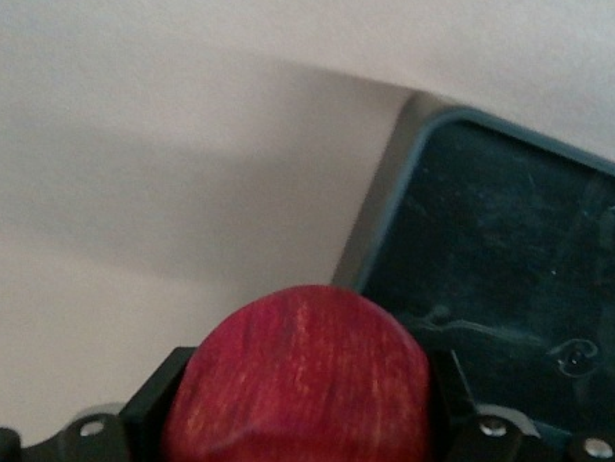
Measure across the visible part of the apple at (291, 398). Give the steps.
Actual size ≈ 5.7 cm
Edge pixels: (174, 398), (427, 398)
Size in pixels = 427 - 174 = 253 px
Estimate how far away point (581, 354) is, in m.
0.310
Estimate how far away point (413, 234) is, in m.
0.288
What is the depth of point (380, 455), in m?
0.102
